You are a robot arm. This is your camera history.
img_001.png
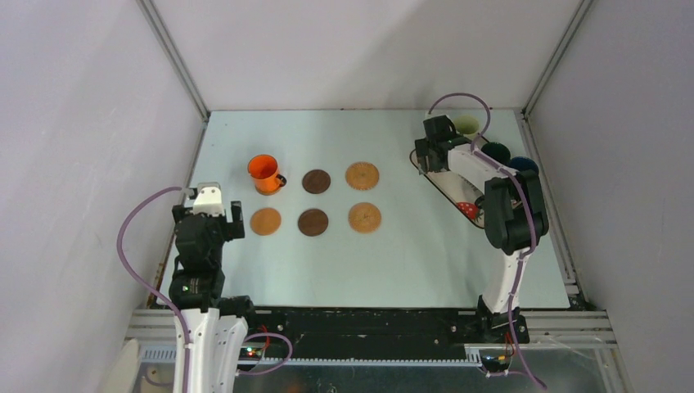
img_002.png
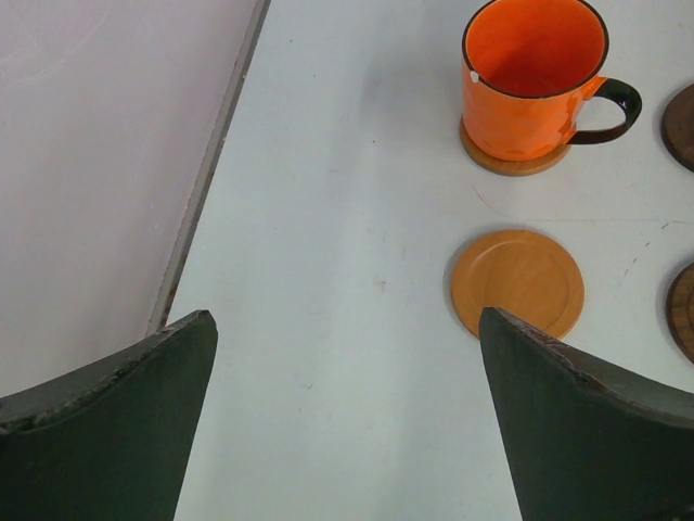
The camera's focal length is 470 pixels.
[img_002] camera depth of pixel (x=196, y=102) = 17.8 inches
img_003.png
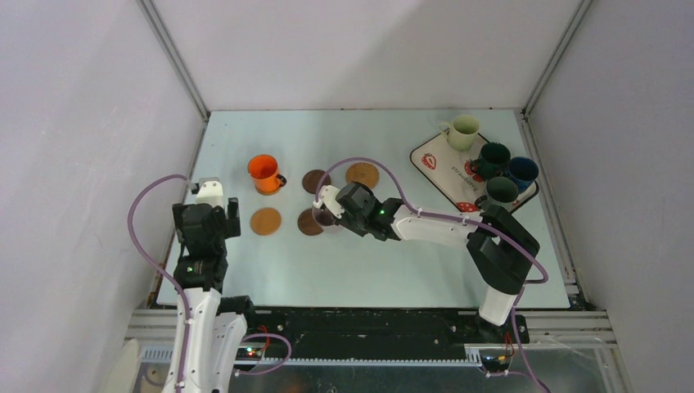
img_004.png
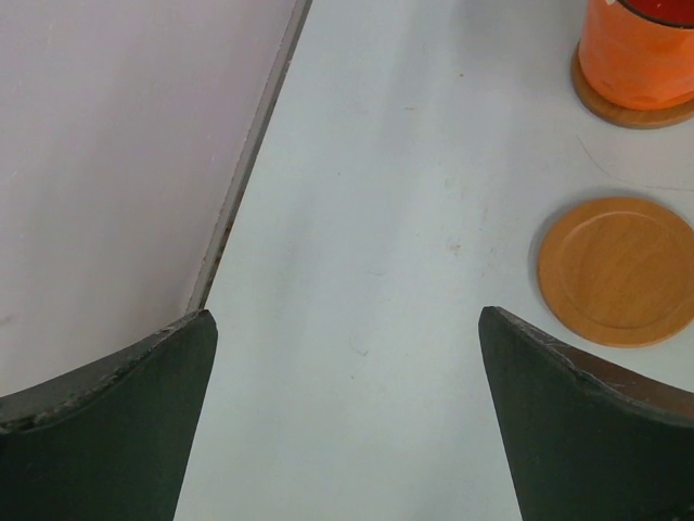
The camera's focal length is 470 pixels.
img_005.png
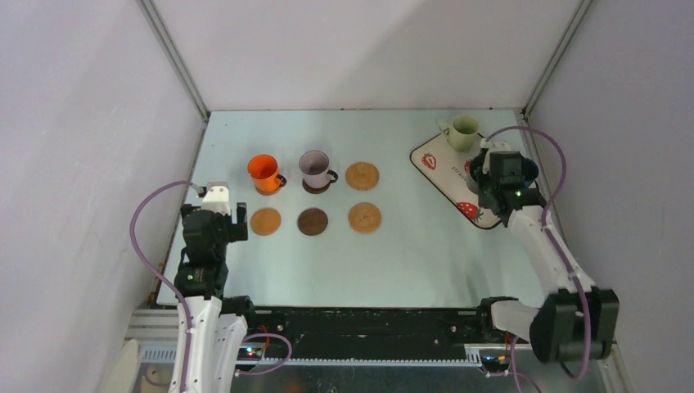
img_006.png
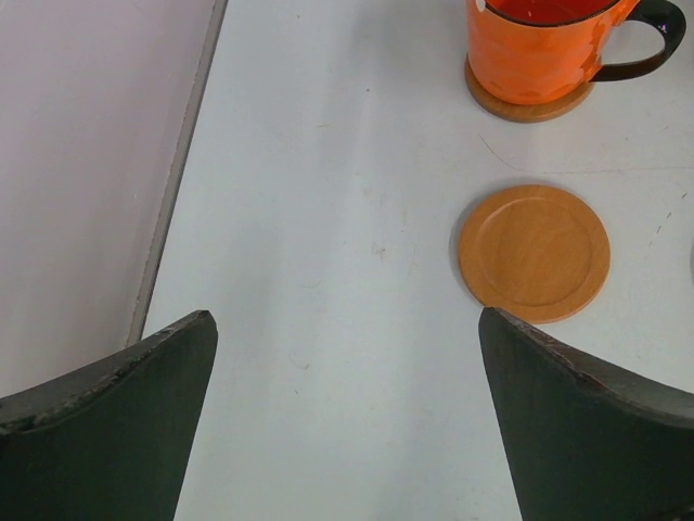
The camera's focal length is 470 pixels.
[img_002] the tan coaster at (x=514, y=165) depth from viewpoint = 14.1 inches
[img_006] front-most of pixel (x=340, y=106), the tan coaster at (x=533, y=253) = The tan coaster at (x=533, y=253)
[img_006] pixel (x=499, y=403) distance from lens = 5.2 inches
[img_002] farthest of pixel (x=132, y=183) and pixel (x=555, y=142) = Pixel (x=132, y=183)
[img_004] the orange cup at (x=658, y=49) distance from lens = 8.9 inches
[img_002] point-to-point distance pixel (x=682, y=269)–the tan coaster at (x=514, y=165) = 5.3 inches
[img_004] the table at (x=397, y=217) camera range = 12.8 inches
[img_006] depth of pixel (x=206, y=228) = 14.1 inches
